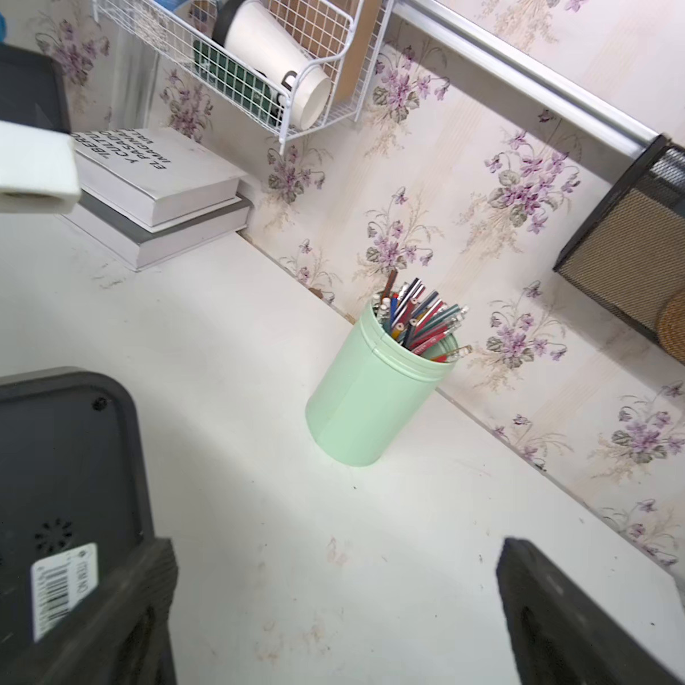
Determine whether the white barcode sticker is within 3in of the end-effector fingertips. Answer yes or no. No
